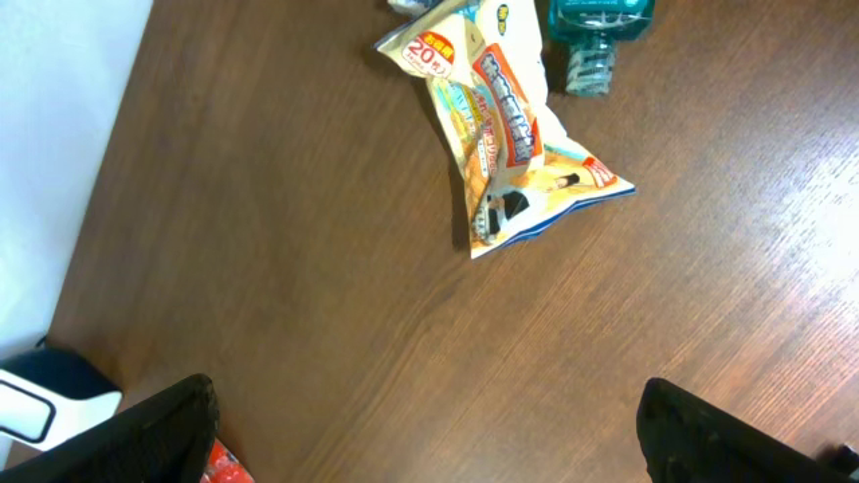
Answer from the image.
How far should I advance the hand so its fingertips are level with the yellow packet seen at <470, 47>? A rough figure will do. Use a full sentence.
The axial distance from the jaws to the yellow packet seen at <470, 47> is 26 cm.
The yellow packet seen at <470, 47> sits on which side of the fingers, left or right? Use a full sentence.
Horizontally, the yellow packet seen at <470, 47> is offset from the gripper to the right.
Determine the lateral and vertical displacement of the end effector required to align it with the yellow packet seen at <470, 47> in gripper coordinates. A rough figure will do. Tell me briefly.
The gripper should go 3 cm right and 7 cm up.
